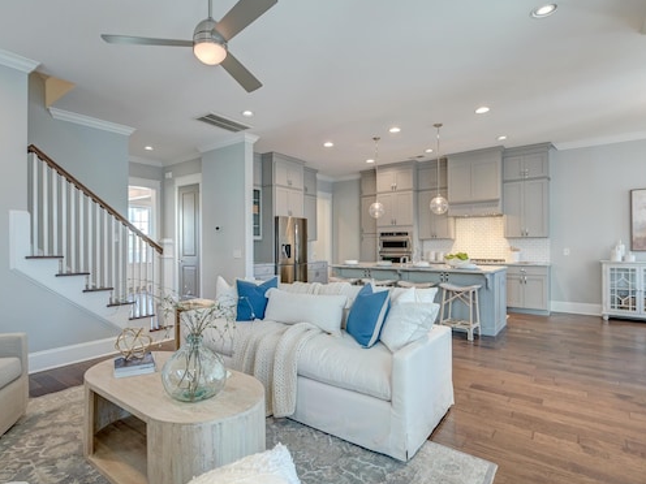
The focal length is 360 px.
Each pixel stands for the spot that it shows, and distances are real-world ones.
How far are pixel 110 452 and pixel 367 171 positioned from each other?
24.0 feet

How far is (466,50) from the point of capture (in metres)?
3.26

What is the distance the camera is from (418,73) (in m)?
3.65

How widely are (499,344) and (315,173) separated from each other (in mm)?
4868

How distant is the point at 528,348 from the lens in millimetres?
4515

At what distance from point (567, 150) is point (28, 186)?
800 cm

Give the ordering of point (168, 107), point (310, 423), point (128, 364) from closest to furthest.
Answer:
point (128, 364) < point (310, 423) < point (168, 107)

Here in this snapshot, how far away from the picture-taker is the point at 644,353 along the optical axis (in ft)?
14.3

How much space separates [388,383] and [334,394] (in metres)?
0.40

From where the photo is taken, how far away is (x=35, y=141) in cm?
396

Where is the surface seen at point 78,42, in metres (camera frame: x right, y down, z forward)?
(-2.00, -1.63, 2.83)

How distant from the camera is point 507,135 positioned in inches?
238

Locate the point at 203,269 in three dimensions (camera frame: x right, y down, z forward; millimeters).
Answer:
(-2059, 483, 6045)

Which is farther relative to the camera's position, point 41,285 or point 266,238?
point 266,238

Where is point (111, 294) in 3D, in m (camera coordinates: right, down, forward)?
(-2.50, 0.62, 4.04)

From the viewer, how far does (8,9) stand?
2.40m

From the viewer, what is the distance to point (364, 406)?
224 cm

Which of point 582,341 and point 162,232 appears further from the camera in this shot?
point 162,232

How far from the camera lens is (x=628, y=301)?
603 centimetres

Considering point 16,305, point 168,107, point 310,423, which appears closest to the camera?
point 310,423

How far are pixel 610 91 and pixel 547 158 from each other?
2300mm

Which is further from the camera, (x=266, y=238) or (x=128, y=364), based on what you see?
(x=266, y=238)

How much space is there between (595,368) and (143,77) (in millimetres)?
5256
